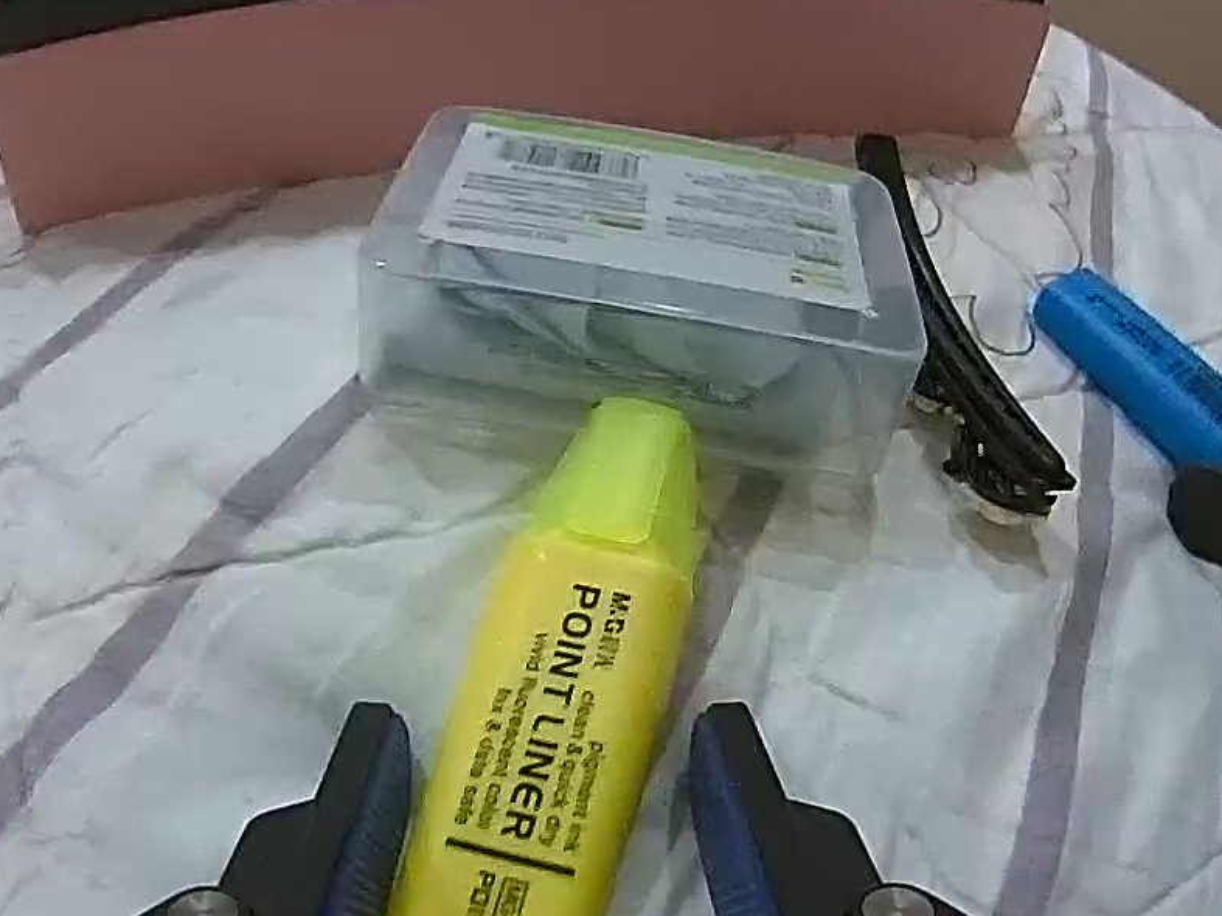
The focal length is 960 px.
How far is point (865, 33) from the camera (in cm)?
21.8
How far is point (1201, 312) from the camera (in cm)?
20.0
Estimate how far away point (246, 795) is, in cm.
11.2
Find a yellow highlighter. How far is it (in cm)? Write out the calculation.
Position in the image: (545, 750)
Edges: (444, 729), (642, 790)
Apparent span = sqrt((642 - 444)^2 + (790 - 729)^2) = 207 px
Actual span ≈ 2.4 cm
Depth = focal length * actual span / apparent span = 960 * 2.4 / 207 = 11.1 cm
